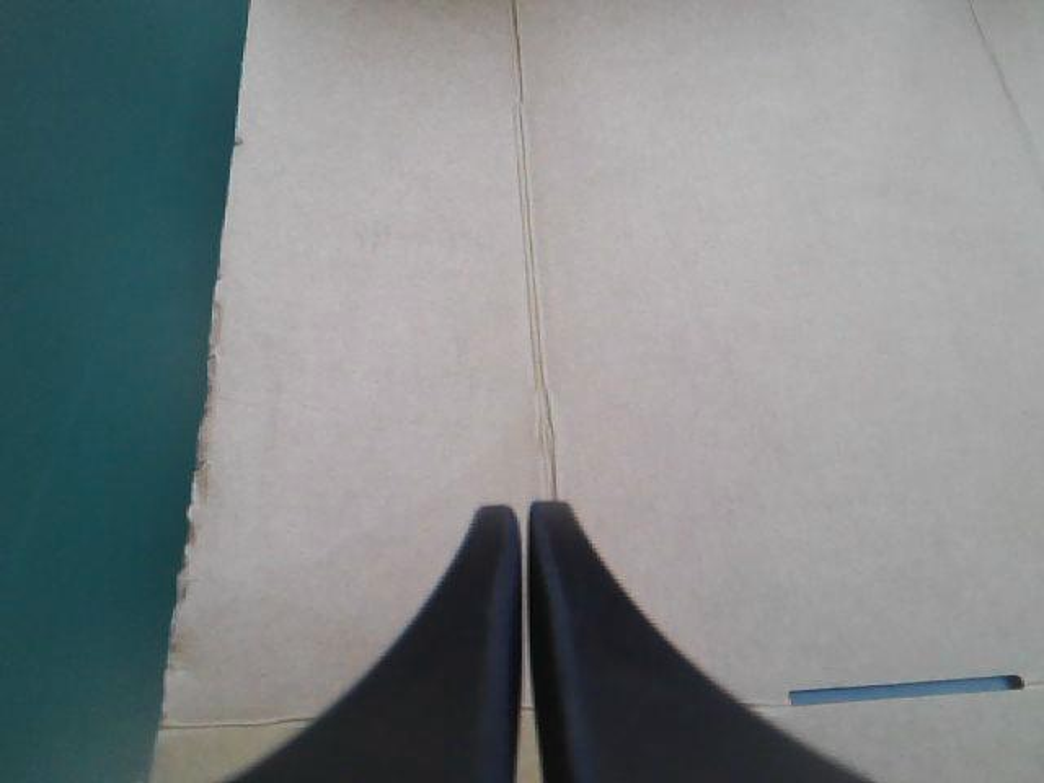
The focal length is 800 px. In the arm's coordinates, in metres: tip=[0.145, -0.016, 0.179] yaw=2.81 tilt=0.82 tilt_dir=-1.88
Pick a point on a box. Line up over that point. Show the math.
Box: pixel (734, 327)
Going straight down, the gripper lands at: (535, 646)
Offset right in the picture ≈ 0.065 m
Offset up in the picture ≈ 0.091 m
Picture right, in the arm's axes = (cos(yaw), sin(yaw)) = (cos(2.81), sin(2.81)) = (-0.946, 0.326)
Picture up, in the arm's axes = (-sin(yaw), cos(yaw)) = (-0.326, -0.946)
Move = offset right × picture right + offset up × picture up = 0.065 × (-0.946, 0.326) + 0.091 × (-0.326, -0.946) = (-0.091, -0.065) m
Goal = tip + move = (0.145, -0.016) + (-0.091, -0.065) = (0.054, -0.081) m
Distance to move = √((-0.091)² + (-0.065)²) = 0.112 m
Lined up before moving (within 0.02 m)? 0.112 ≥ 0.02, so no
